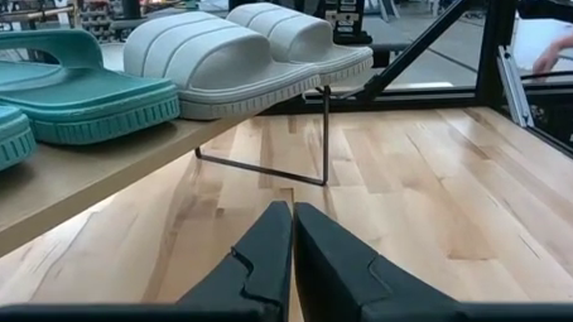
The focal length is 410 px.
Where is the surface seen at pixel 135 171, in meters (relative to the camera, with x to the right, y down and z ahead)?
(-0.085, 0.006, 0.225)

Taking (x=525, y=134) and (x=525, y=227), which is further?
(x=525, y=134)

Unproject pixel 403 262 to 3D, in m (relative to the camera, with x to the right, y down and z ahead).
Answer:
(0.104, 0.091, 0.381)

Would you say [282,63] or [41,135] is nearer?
[41,135]

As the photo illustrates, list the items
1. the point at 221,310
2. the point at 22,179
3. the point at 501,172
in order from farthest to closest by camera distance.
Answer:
1. the point at 501,172
2. the point at 22,179
3. the point at 221,310

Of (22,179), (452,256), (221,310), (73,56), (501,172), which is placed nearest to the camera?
(221,310)

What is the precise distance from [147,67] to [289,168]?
27.9 cm

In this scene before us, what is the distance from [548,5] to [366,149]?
1.399ft

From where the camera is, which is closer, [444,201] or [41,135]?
[41,135]

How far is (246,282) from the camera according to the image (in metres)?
0.06

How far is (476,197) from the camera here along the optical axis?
1.588 feet

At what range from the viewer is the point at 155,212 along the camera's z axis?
0.45m

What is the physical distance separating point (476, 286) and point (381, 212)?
0.404 feet

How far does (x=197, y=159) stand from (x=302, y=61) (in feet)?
0.83

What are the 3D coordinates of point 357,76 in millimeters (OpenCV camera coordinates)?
(65, -78, 379)

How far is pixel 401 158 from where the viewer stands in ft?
1.87

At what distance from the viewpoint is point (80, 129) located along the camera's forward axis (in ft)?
0.72

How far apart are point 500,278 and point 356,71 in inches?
8.50

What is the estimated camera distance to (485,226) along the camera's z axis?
43.3 cm

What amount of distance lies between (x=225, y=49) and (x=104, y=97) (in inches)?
3.65

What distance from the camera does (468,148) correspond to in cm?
59.7

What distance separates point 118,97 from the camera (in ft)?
0.75

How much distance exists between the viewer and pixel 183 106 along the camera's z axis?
273mm
